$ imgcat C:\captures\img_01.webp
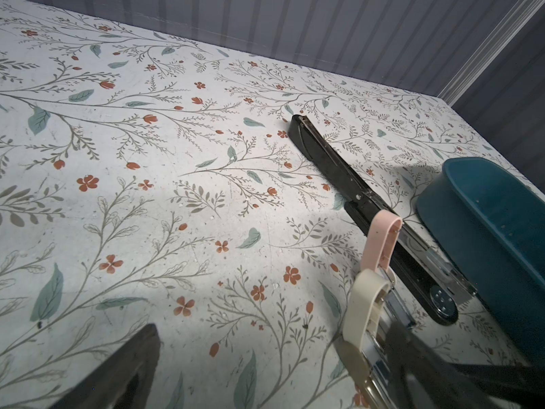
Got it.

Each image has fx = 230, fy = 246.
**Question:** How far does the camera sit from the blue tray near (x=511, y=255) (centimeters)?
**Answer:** Approximately 22.5 cm.

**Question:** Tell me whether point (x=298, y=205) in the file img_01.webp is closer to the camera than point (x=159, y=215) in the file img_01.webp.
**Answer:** No.

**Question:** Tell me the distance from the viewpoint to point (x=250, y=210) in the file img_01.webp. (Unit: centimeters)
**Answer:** Approximately 24.0 cm.

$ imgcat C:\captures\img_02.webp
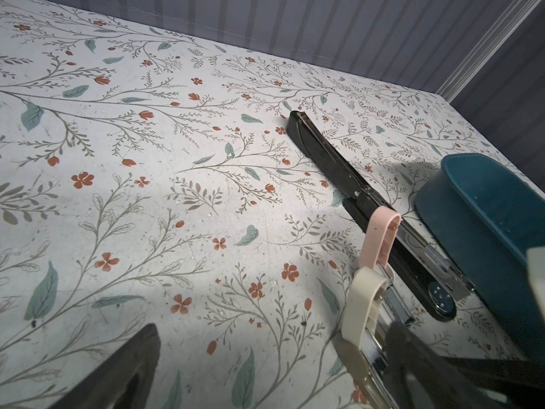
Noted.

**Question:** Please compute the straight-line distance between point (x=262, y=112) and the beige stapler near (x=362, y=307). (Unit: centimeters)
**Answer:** Approximately 28.5 cm.

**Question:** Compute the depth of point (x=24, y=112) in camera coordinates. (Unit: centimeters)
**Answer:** Approximately 22.1 cm.

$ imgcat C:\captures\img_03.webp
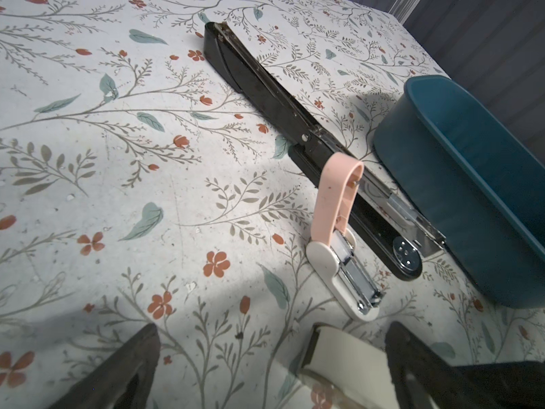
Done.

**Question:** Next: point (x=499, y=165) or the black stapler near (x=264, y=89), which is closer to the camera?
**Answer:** The black stapler near (x=264, y=89).

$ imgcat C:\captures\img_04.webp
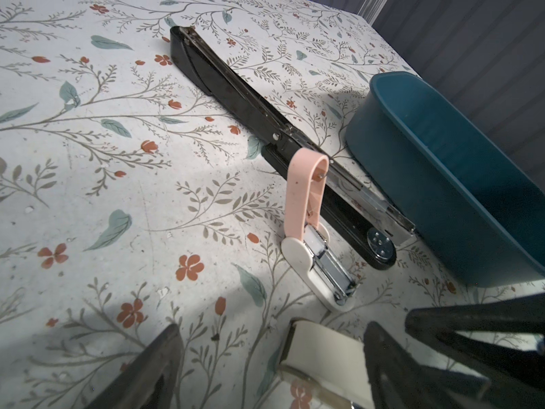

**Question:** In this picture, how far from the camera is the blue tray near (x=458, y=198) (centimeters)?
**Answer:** Approximately 20.2 cm.

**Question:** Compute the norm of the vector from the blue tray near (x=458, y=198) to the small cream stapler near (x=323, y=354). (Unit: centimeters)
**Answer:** Approximately 17.9 cm.

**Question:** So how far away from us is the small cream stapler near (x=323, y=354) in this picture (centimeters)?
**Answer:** Approximately 11.6 cm.

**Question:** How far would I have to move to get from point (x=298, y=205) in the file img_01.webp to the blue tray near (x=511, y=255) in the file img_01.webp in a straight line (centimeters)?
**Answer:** Approximately 21.2 cm.

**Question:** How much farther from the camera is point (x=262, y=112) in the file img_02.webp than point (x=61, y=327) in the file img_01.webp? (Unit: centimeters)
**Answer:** 20.2 cm.

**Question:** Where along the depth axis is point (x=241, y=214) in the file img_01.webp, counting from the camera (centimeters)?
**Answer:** Approximately 23.4 cm.

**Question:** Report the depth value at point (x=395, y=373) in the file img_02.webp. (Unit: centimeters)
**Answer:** Approximately 8.6 cm.

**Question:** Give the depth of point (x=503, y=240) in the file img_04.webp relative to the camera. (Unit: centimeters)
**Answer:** Approximately 19.2 cm.

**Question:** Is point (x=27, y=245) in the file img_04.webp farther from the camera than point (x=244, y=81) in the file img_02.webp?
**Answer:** No.

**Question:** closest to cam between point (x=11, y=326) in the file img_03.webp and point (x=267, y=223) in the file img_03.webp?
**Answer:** Point (x=11, y=326) in the file img_03.webp.

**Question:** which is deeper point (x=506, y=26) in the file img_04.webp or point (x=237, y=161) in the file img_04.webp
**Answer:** Point (x=506, y=26) in the file img_04.webp.

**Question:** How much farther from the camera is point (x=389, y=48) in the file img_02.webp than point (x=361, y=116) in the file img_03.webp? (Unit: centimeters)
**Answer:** 28.7 cm.

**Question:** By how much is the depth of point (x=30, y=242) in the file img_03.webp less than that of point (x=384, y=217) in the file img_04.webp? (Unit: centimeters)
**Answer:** 7.1 cm.

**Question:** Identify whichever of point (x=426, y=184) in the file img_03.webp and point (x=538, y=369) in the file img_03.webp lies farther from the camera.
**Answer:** Point (x=426, y=184) in the file img_03.webp.

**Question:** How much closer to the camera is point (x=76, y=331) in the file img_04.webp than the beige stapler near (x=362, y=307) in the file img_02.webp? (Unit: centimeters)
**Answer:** 3.9 cm.

